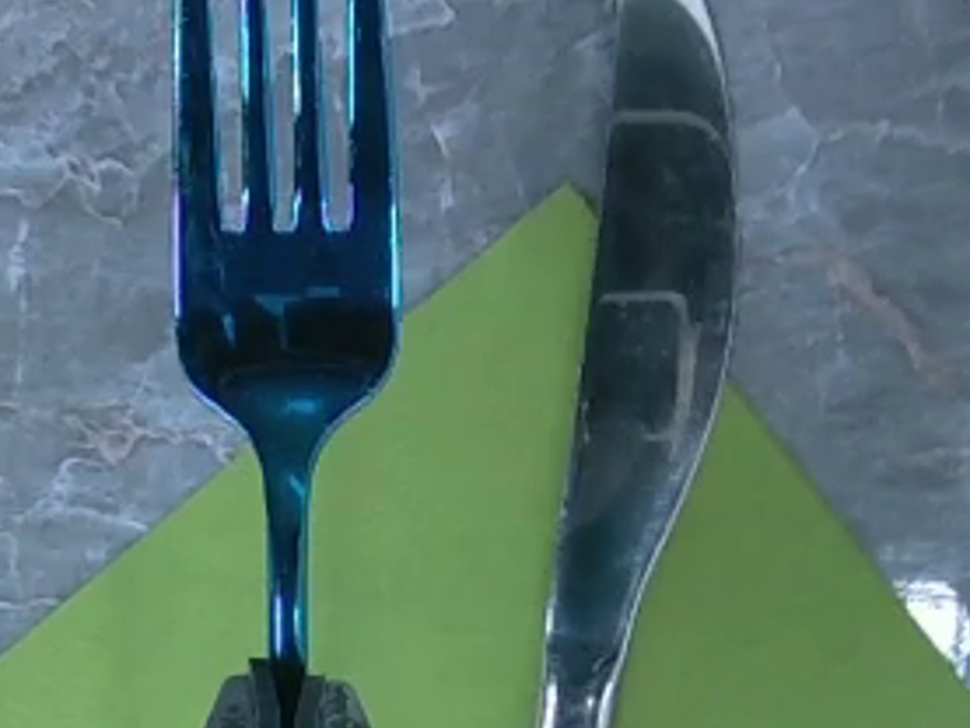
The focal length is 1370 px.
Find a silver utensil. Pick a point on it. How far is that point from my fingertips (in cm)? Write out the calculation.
Where the fingertips would meet: at (294, 712), depth: about 14.9 cm
Silver utensil: at (656, 327), depth: about 21.7 cm
Ahead = object depth - fingertip depth = 21.7 - 14.9 = 6.8 cm
Right of the fingertips: about 5.6 cm
Down from the fingertips: about -5.1 cm
Distance = sqrt(ahead^2 + right^2 + down^2) = sqrt(6.8^2 + 5.6^2 + (-5.1)^2) = 10.2 cm
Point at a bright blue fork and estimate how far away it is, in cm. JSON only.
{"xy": [285, 299], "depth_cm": 14.2}
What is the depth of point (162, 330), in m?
0.239
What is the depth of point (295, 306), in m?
0.142
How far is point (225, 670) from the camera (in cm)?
24.3
